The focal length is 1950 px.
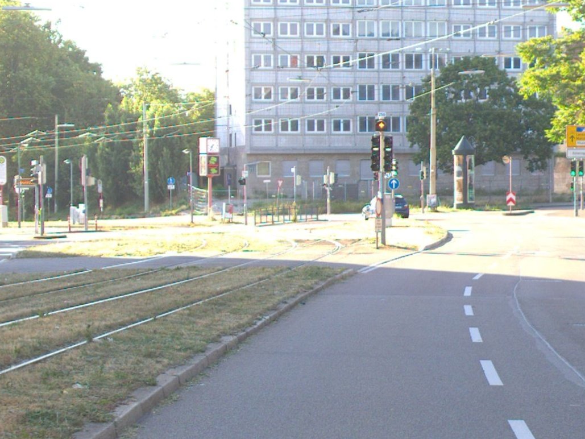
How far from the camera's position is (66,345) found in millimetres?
19410

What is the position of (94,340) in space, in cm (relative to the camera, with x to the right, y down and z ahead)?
(-210, 127, 2078)

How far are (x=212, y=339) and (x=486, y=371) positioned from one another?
339 centimetres

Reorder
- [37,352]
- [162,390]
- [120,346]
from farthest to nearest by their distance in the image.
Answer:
[120,346]
[37,352]
[162,390]

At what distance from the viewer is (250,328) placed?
80.0 ft

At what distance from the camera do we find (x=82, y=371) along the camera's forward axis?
17.0 meters

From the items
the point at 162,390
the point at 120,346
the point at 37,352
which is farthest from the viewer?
the point at 120,346

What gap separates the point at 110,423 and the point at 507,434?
292 cm

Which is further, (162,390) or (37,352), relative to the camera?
(37,352)

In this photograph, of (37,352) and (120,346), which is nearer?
(37,352)

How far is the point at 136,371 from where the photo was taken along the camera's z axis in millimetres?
17258

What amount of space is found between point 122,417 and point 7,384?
2.05 meters

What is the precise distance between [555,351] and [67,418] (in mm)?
11131

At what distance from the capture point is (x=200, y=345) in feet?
67.6

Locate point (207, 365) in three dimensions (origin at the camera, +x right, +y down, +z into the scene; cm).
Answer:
(-81, 139, 1876)

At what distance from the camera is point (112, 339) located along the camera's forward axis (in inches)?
843

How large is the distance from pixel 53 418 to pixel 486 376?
7.08 metres

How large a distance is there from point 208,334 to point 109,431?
9475mm

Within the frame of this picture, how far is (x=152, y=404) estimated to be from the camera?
1491 cm

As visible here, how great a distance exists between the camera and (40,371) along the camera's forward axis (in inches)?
657

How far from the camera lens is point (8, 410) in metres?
13.6

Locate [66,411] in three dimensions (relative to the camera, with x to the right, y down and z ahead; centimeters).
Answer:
(-156, 132, 1356)
